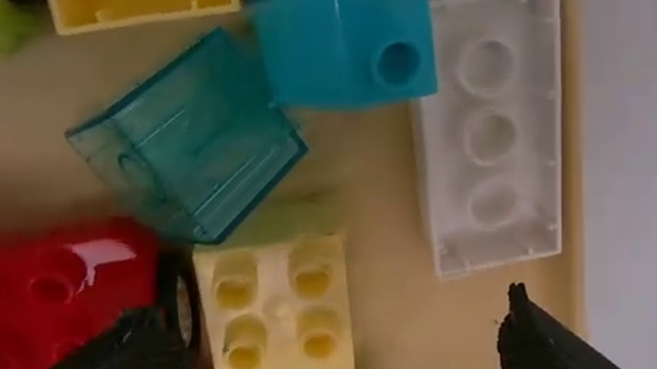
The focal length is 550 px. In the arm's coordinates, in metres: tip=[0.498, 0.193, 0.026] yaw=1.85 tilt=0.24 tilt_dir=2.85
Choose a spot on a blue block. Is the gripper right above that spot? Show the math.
Blue block: at (195, 144)
Spot straight below the gripper: (315, 261)
Offset right in the picture ≈ -0.023 m
Offset up in the picture ≈ 0.029 m
Picture right, in the arm's axes = (cos(yaw), sin(yaw)) = (cos(1.85), sin(1.85)) = (-0.276, 0.961)
Picture up, in the arm's axes = (-sin(yaw), cos(yaw)) = (-0.961, -0.276)
Move = offset right × picture right + offset up × picture up = -0.023 × (-0.276, 0.961) + 0.029 × (-0.961, -0.276) = (-0.022, -0.030) m
Goal = tip + move = (0.498, 0.193) + (-0.022, -0.030) = (0.476, 0.163) m
Distance to move = √((-0.022)² + (-0.030)²) = 0.037 m
Lined up (within 0.02 m)? 0.037 ≥ 0.02, so no
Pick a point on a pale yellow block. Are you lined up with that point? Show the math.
Pale yellow block: at (276, 281)
Spot straight below the gripper: (315, 261)
Offset right in the picture ≈ -0.009 m
Offset up in the picture ≈ -0.005 m
Picture right, in the arm's axes = (cos(yaw), sin(yaw)) = (cos(1.85), sin(1.85)) = (-0.276, 0.961)
Picture up, in the arm's axes = (-sin(yaw), cos(yaw)) = (-0.961, -0.276)
Move = offset right × picture right + offset up × picture up = -0.009 × (-0.276, 0.961) + (-0.005) × (-0.961, -0.276) = (0.007, -0.007) m
Goal = tip + move = (0.498, 0.193) + (0.007, -0.007) = (0.505, 0.186) m
Distance to move = √(0.007² + (-0.007)²) = 0.010 m
Lined up (within 0.02 m)? 0.010 < 0.02, so yes
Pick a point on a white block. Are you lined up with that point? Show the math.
White block: at (489, 132)
Spot straight below the gripper: (315, 261)
Offset right in the picture ≈ 0.041 m
Offset up in the picture ≈ 0.026 m
Picture right, in the arm's axes = (cos(yaw), sin(yaw)) = (cos(1.85), sin(1.85)) = (-0.276, 0.961)
Picture up, in the arm's axes = (-sin(yaw), cos(yaw)) = (-0.961, -0.276)
Move = offset right × picture right + offset up × picture up = 0.041 × (-0.276, 0.961) + 0.026 × (-0.961, -0.276) = (-0.036, 0.032) m
Goal = tip + move = (0.498, 0.193) + (-0.036, 0.032) = (0.462, 0.225) m
Distance to move = √((-0.036)² + 0.032²) = 0.048 m
Lined up (within 0.02 m)? 0.048 ≥ 0.02, so no
